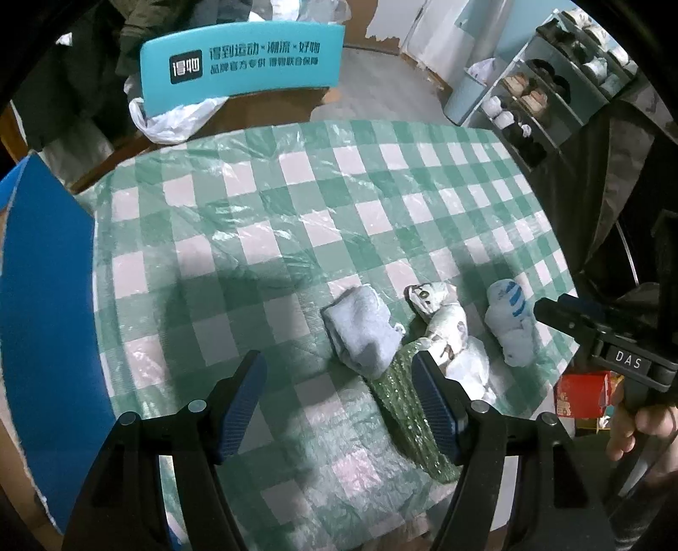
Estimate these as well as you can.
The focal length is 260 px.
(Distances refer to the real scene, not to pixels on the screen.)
A straight line from the point at (304, 223) to the point at (498, 264) would be 24.4 cm long.
Measured point to point, the point at (265, 209) and the point at (162, 381) are 16.7 cm apart.
The camera is separated from the point at (265, 209) by 21.9 cm.
The additional distance from the camera to the point at (238, 202), beyond the point at (162, 381), is 6.5 cm.
The point at (498, 264) is at a depth of 28.5 cm.
Measured from the camera, the point at (304, 223) is 22.8 cm away.
The range from the camera to the point at (326, 346) is 20.4 cm.
From the point at (326, 346) to the point at (507, 407) it is 19.9 cm.
